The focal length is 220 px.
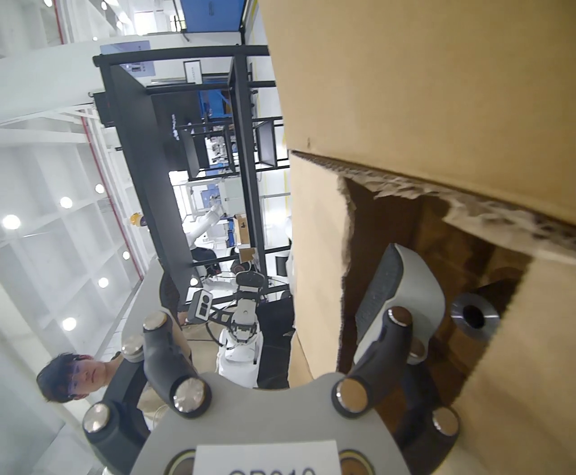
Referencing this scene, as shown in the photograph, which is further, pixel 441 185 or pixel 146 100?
pixel 146 100

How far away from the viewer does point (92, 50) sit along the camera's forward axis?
2.403 meters

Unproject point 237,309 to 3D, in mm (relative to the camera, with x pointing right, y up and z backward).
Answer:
(-91, -144, -441)

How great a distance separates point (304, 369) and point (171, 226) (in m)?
0.706

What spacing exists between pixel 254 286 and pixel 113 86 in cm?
60.7

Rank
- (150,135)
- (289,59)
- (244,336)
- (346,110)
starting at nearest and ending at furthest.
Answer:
(346,110) → (289,59) → (244,336) → (150,135)

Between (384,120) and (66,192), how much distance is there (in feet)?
17.343

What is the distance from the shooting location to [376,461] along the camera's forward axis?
0.157 ft

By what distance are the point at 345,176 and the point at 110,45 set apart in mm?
4013

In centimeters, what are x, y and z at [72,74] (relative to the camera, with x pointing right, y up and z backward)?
(-263.9, 207.7, -243.5)

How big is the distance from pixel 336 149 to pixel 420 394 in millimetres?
105

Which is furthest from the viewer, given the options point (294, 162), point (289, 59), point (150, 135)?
point (150, 135)

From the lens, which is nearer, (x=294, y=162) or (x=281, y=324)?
(x=294, y=162)

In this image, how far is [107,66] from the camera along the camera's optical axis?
1.536 ft

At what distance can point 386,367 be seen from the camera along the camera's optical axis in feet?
0.203

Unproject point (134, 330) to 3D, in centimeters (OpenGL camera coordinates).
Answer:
(-5.5, -3.4, -8.0)

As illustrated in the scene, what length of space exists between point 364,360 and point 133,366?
7.8 centimetres

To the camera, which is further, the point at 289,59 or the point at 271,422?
the point at 289,59

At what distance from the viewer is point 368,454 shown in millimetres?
49

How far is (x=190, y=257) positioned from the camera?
3.164 feet

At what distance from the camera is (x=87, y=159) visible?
4.086 m

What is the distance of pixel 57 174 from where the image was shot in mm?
3467

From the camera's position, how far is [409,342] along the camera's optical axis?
67 millimetres
